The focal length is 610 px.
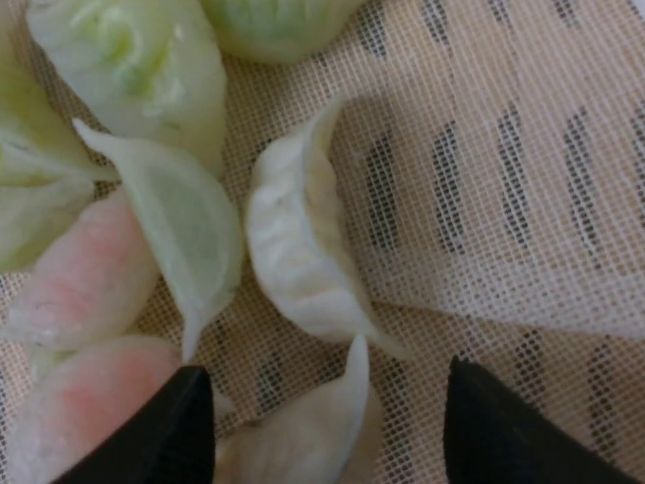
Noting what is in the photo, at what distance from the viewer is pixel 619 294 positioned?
0.391ft

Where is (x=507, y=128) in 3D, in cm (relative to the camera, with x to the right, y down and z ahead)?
(3.8, -2.3, 12.7)

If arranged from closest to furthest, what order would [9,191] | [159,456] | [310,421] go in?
[159,456] → [310,421] → [9,191]

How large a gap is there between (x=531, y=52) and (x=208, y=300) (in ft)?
0.27

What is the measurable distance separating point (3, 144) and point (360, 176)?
2.96 inches

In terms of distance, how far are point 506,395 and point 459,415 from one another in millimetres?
13

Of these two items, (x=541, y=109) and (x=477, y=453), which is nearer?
(x=477, y=453)

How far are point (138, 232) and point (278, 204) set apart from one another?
0.03 metres

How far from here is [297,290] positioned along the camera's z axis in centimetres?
11.2

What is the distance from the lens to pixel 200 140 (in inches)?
4.95

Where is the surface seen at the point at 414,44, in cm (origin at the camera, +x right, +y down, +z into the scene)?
(2.0, -4.3, 13.3)

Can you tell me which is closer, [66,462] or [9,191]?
[66,462]

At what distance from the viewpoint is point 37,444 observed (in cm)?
10.2

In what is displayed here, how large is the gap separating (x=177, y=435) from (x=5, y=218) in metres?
0.07

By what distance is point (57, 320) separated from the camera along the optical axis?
0.375 feet

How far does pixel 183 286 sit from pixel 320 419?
3.4 centimetres

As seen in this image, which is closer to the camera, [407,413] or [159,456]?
[159,456]

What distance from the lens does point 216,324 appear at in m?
0.13

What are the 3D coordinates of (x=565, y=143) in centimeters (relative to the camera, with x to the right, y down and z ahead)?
(4.9, -2.0, 12.5)

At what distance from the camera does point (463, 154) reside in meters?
0.13

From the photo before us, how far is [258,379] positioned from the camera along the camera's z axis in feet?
0.43

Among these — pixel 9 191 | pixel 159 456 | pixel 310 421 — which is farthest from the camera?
pixel 9 191

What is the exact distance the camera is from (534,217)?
0.406 ft
